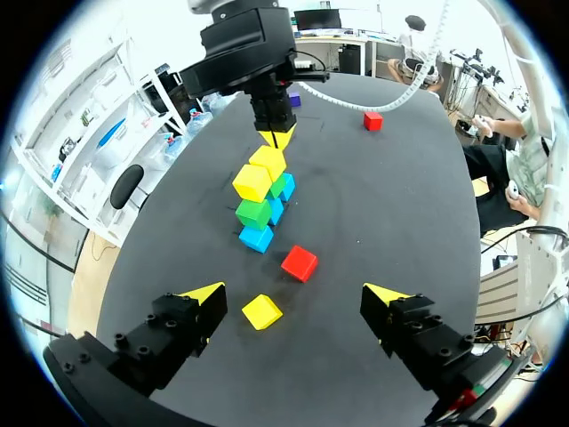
Estimate how far from the lens the loose yellow cube at <262, 312> is.
184 millimetres
Where along the depth axis is the point at <172, 193>, counting from the camera?
342 millimetres
Where along the depth axis is the point at <422, 87>, counting from the camera?
1294 millimetres
For this image, determine the depth of the point at <188, 138>.
1299 millimetres
How much further from the camera does the point at <135, 243> appear to be than the point at <238, 326>?
90 millimetres
I need to know which of the point at <436, 299> and the point at <422, 136> is farther from the camera.
The point at <422, 136>
Could you work out the distance between the point at <172, 193> and the loose yellow cube at <262, 312>?
315 millimetres
